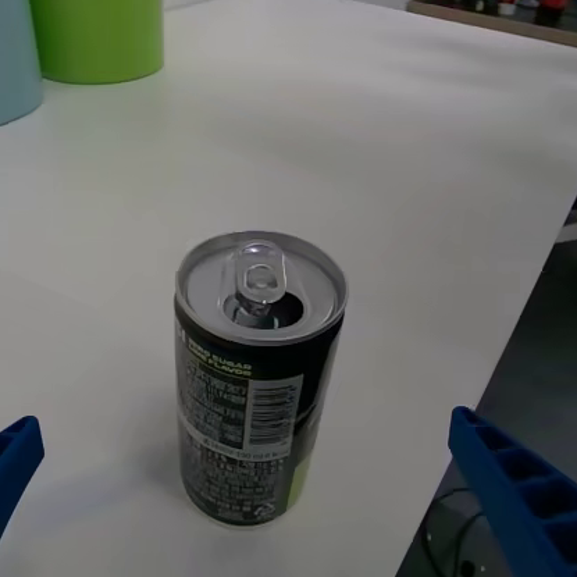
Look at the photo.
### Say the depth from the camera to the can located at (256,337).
15.0cm

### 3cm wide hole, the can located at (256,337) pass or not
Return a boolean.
false

